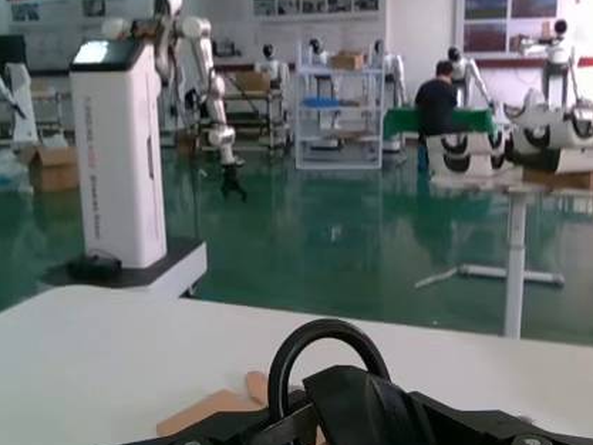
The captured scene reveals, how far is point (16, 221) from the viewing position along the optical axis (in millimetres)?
4639

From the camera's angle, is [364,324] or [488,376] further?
[364,324]

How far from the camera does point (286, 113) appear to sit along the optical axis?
695.7cm

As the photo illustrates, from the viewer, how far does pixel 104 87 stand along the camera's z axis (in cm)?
224.8

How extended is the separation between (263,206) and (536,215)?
2169mm

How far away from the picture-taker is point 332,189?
531.1 centimetres

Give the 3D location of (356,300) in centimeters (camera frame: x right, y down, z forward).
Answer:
(29.5, 38.1, 273.8)

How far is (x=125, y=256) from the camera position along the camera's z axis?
7.779ft

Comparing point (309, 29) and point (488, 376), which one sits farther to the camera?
point (309, 29)

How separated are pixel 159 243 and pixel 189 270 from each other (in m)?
0.19

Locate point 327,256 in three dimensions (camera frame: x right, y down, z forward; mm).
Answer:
(193, 204, 3380)

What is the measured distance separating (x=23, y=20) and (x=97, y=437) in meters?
8.19

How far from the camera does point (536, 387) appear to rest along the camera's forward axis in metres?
0.61

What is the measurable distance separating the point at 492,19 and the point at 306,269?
15.118 ft

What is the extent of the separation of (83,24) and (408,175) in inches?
183.75

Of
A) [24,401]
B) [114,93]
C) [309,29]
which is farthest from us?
[309,29]

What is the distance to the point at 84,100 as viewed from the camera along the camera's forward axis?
2.27 metres

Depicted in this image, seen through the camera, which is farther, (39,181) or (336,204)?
(39,181)

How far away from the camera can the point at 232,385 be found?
2.149 ft

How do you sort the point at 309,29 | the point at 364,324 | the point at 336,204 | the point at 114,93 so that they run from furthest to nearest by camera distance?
the point at 309,29 > the point at 336,204 > the point at 114,93 > the point at 364,324

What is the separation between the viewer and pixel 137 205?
2.32 metres

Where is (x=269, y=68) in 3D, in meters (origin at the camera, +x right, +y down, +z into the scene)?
(-0.331, -1.909, 6.887)

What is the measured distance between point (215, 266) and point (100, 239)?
3.188 feet
